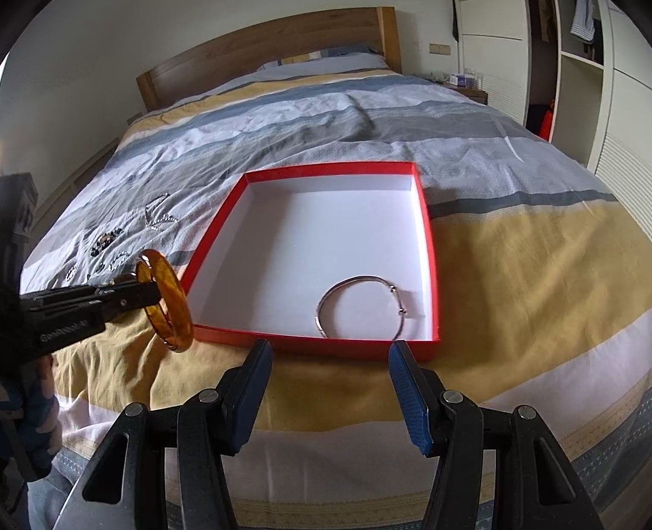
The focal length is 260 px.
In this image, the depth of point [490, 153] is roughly 323 millimeters.
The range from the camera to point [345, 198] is 298 millimeters.
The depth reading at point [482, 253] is 209 millimeters.
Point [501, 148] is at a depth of 335 millimeters.
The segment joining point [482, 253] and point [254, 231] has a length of 237 millimeters.
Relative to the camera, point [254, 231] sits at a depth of 289 millimeters.
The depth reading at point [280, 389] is 164 millimeters.
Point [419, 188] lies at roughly 242 millimeters from the camera.
